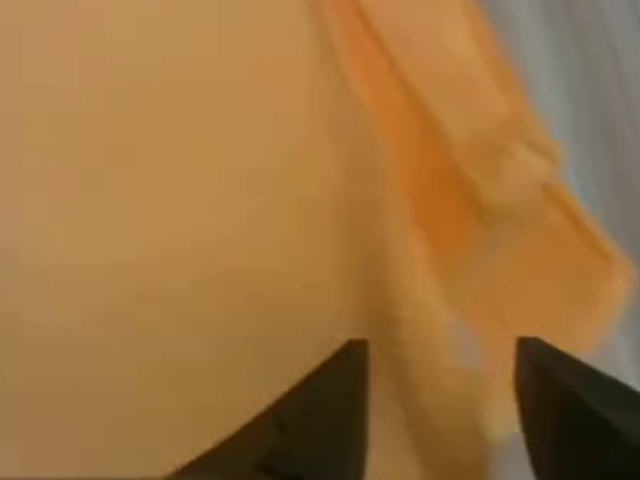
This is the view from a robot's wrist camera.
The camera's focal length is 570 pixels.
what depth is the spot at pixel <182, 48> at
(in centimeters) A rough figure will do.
Depth: 14 cm.
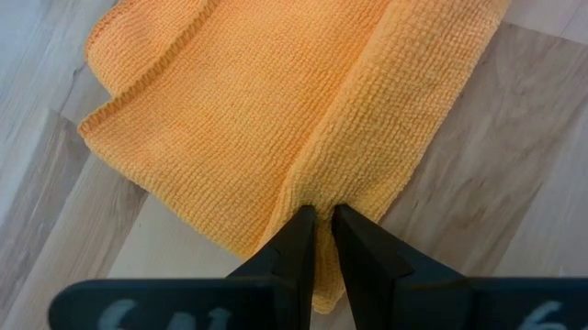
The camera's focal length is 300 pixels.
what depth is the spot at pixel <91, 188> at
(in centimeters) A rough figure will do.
Depth: 13 cm.
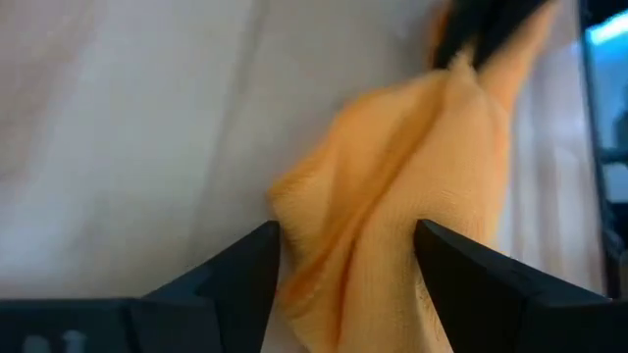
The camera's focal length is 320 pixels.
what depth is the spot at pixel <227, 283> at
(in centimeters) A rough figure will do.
Depth: 6 cm.
